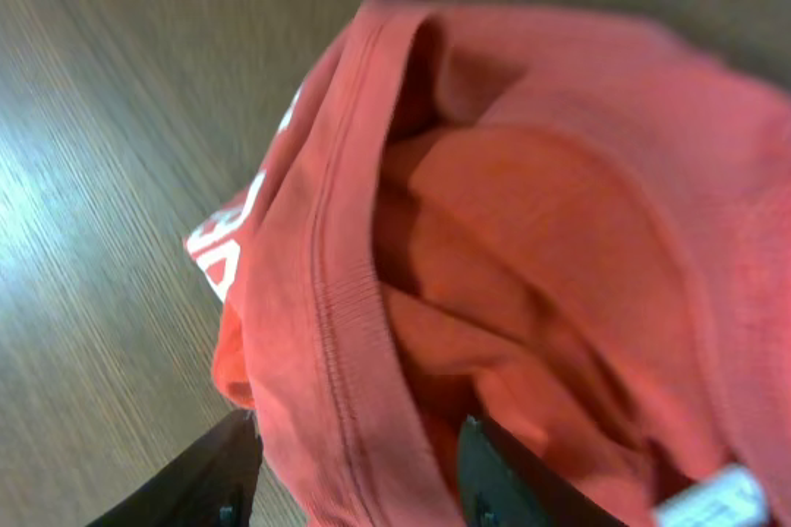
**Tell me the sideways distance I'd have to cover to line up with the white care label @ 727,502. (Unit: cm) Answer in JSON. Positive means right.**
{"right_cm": 10}

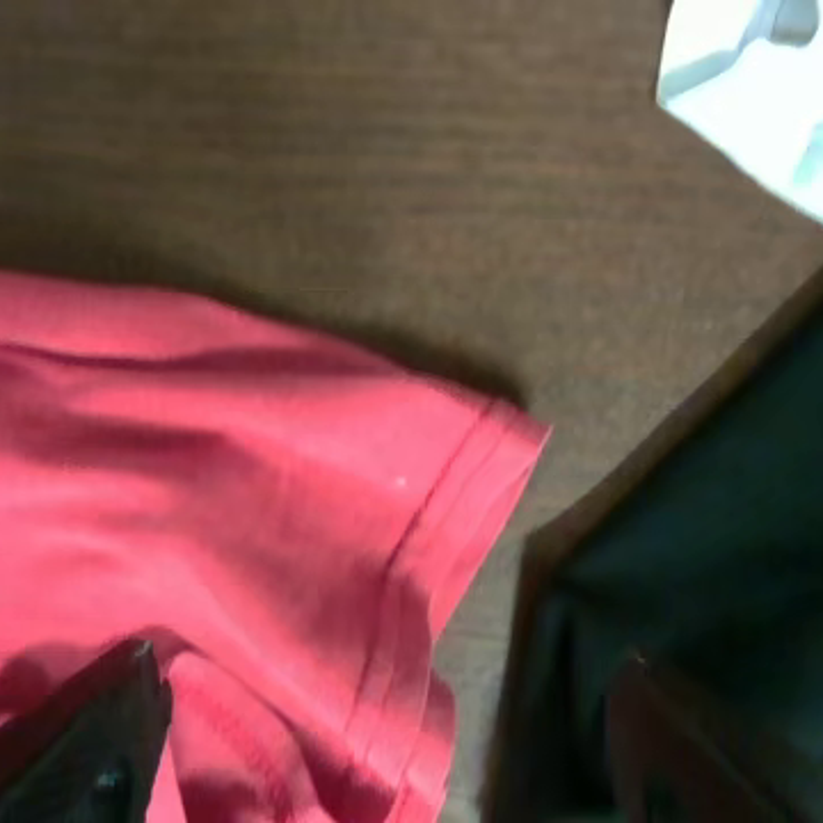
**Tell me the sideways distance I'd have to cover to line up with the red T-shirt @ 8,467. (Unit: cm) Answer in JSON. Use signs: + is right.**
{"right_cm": -9}

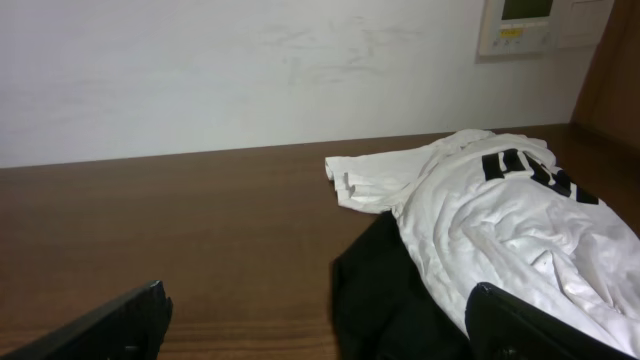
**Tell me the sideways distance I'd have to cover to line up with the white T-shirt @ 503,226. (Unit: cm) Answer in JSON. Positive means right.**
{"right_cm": 19}

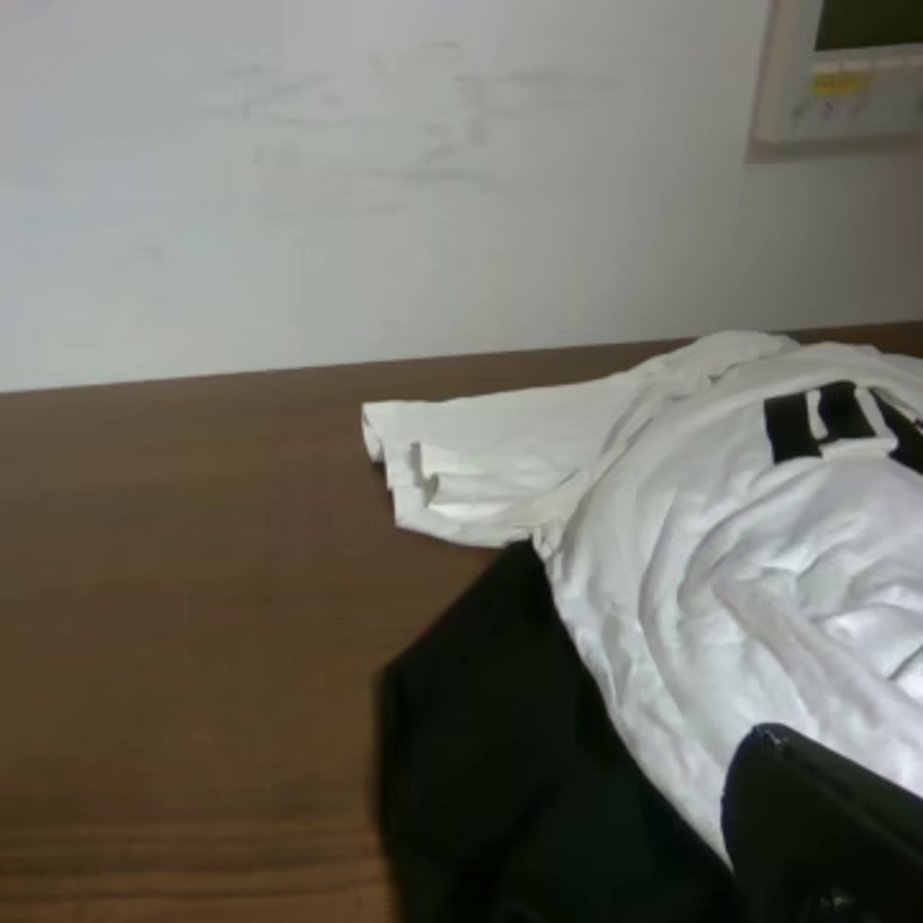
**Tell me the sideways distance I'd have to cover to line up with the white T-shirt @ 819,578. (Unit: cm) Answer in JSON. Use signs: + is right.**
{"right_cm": 19}

